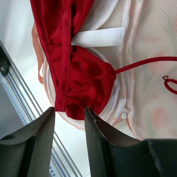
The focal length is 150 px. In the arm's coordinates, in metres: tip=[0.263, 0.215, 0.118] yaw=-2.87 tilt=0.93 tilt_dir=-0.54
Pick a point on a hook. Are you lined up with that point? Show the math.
Hook: at (165, 77)
Where the gripper would land, going straight down: (101, 96)
Offset right in the image ≈ 0.064 m
Offset up in the image ≈ 0.029 m
Image right, in the arm's axes = (cos(yaw), sin(yaw)) = (cos(-2.87), sin(-2.87)) = (-0.963, -0.268)
Image up, in the arm's axes = (-sin(yaw), cos(yaw)) = (0.268, -0.963)
Move = offset right × image right + offset up × image up = 0.064 × (-0.963, -0.268) + 0.029 × (0.268, -0.963) = (-0.054, -0.045) m
New position = tip + move = (0.263, 0.215) + (-0.054, -0.045) = (0.209, 0.170) m
Distance to move = √((-0.054)² + (-0.045)²) = 0.070 m
Lined up (within 0.02 m)? 0.070 ≥ 0.02, so no
